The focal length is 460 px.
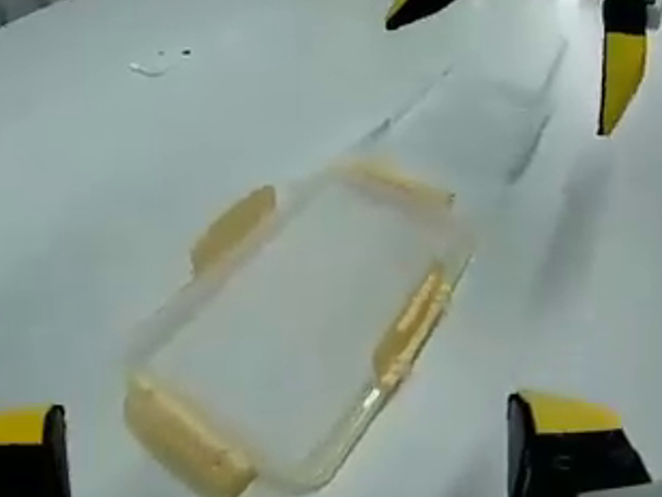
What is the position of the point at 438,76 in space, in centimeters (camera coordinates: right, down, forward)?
(10.3, -15.8, 39.5)

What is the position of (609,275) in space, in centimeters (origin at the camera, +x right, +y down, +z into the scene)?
(16.2, 2.0, 22.8)

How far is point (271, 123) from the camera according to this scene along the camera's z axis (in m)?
0.341

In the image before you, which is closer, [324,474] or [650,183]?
[324,474]

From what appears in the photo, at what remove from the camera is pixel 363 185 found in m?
0.283

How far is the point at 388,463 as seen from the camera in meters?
0.169

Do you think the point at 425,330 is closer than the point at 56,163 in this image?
Yes

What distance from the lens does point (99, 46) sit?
50.7 cm

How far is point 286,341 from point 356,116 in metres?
0.202

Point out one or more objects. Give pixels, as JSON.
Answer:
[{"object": "clear food container", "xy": [290, 339]}]

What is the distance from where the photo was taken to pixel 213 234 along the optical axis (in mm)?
208

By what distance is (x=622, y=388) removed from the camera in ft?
0.591

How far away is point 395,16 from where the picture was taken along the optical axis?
0.783 ft

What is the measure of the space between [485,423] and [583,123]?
285 mm

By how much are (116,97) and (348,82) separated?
225mm

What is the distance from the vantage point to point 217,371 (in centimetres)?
19.7

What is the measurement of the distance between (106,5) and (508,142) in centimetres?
75.0

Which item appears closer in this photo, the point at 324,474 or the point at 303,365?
the point at 324,474
